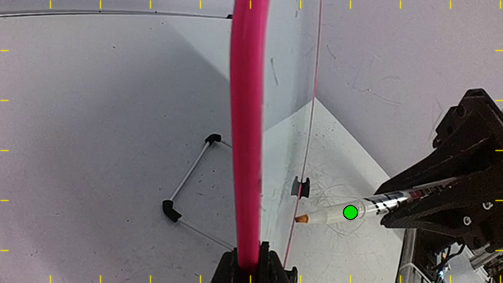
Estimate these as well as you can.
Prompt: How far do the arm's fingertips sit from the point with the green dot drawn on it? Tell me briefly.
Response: Close to 53 millimetres.

